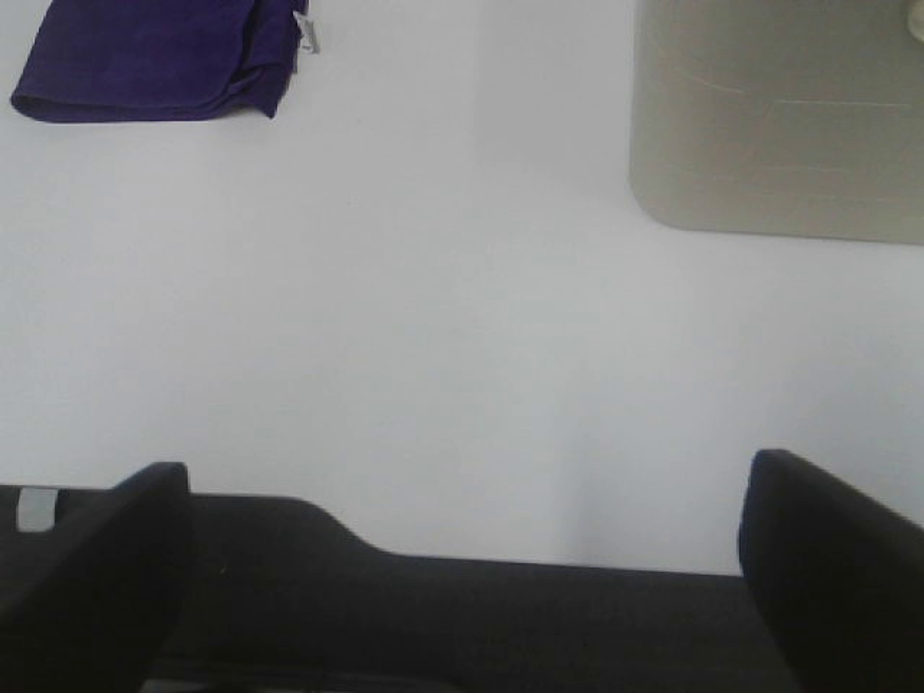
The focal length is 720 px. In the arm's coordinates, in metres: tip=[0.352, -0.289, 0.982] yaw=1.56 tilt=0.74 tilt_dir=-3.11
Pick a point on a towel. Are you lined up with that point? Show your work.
Towel: pixel (107, 61)
Where the gripper would land if lowered straight down: (470, 571)
Gap right in the image ≈ -0.220 m
Gap up in the image ≈ 0.298 m
Image right, in the arm's axes = (cos(yaw), sin(yaw)) = (cos(1.56), sin(1.56)) = (0.011, 1.000)
Image up, in the arm's axes = (-sin(yaw), cos(yaw)) = (-1.000, 0.011)
Move = gap right × image right + gap up × image up = -0.220 × (0.011, 1.000) + 0.298 × (-1.000, 0.011) = (-0.300, -0.217) m
Goal = tip + move = (0.352, -0.289) + (-0.300, -0.217) = (0.052, -0.506) m
Distance to move = √((-0.300)² + (-0.217)²) = 0.370 m
Lined up (within 0.02 m)? 0.370 ≥ 0.02, so no
